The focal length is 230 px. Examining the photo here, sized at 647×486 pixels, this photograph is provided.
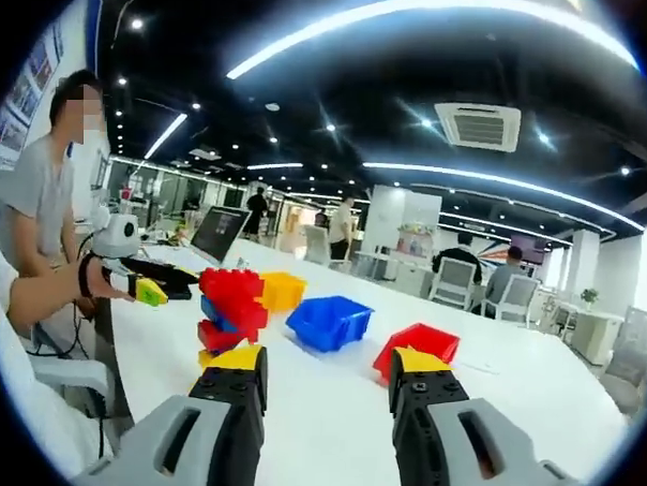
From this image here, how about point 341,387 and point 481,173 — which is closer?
point 341,387

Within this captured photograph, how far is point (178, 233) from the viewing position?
3.624 ft

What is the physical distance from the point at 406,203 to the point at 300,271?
12.181 feet

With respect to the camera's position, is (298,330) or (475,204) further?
(475,204)

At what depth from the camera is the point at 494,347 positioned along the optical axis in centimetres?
50.9

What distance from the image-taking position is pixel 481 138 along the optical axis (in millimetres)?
1975

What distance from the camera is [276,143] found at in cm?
427.9

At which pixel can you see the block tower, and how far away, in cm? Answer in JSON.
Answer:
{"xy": [231, 306], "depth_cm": 19.1}

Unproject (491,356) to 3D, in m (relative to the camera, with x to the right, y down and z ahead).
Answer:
(0.469, 0.320, 0.444)

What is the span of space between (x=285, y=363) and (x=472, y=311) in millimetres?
2783

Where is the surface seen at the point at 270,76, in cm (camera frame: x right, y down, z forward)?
(-68.2, -210.5, 224.3)

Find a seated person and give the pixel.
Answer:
[44, 231]

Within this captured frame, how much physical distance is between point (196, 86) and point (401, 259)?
15.075 ft

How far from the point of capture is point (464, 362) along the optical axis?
42.4 cm

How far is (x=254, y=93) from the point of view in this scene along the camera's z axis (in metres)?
2.666

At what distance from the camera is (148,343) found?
26.4 cm

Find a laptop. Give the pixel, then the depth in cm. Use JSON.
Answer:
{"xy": [217, 233], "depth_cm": 85.7}

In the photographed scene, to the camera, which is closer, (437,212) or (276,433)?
(276,433)

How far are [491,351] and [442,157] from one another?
3599mm

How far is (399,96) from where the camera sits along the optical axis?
7.053 feet
